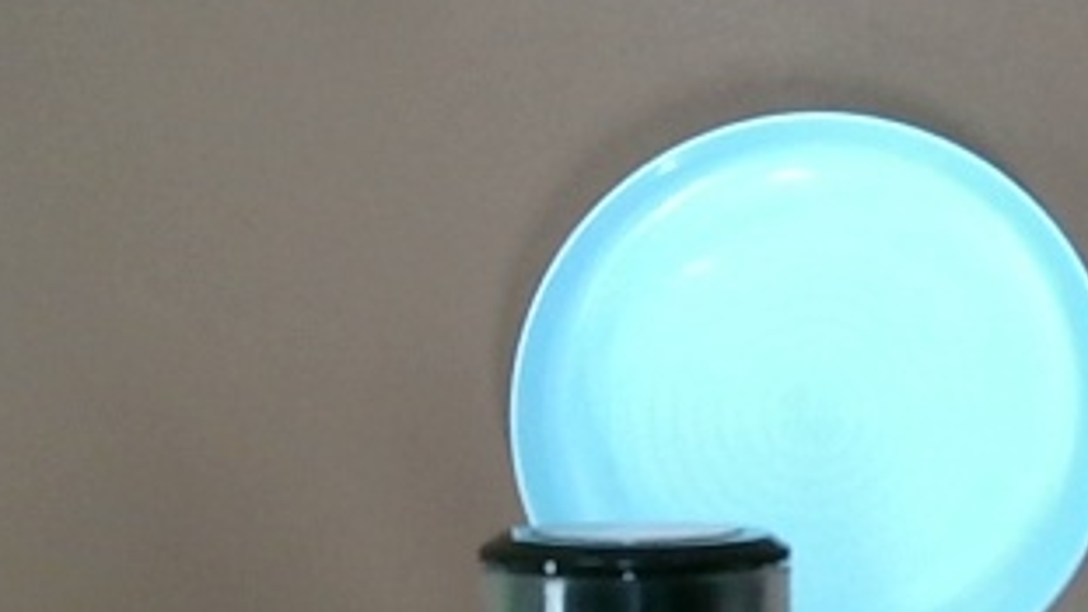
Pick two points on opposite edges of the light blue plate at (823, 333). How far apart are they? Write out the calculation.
Physical size ~ 18.6 cm
Opposite edges: (597, 210), (1066, 586)
Apparent size = sqrt((1066 - 597)**2 + (586 - 210)**2) = 601 px
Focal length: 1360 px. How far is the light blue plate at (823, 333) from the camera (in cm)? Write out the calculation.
Distance from the camera = focal length * physical size / apparent size = 1360 * 18.6 / 601 = 42.1 cm
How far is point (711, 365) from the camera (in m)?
0.424
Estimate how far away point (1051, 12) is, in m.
0.410
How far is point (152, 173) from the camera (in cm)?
41.7
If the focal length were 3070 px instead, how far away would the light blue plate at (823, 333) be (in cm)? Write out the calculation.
Distance from the camera = focal length * physical size / apparent size = 3070 * 18.6 / 601 = 95.0 cm
